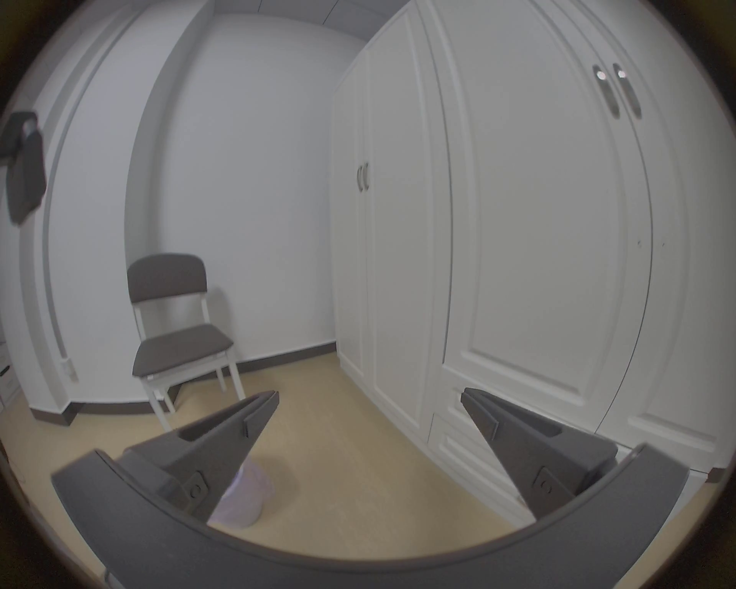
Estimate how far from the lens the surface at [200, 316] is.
95.1 centimetres

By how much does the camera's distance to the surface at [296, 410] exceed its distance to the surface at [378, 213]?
19.4 centimetres

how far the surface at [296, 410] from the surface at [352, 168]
115.8 centimetres

